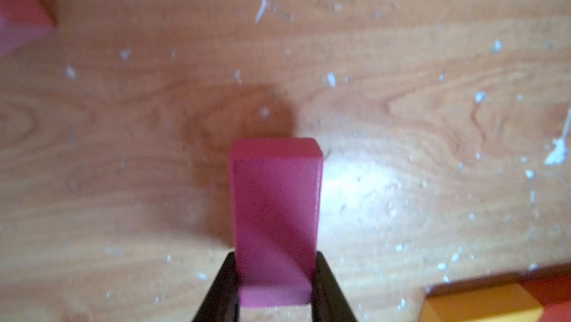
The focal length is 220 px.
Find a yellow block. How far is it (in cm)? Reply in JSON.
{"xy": [496, 313], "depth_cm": 12.3}
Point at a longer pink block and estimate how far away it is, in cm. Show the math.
Location: (274, 166)
Opposite edges: (234, 223), (318, 221)
Span in pixels = √((318 - 234)² + (223 - 221)²) = 84 px
True span ≈ 2.8 cm
Depth = focal length × true span / span in pixels = 220 × 2.8 / 84 = 7.3 cm
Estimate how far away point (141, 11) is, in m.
0.07
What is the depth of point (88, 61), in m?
0.07
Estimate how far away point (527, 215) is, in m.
0.12
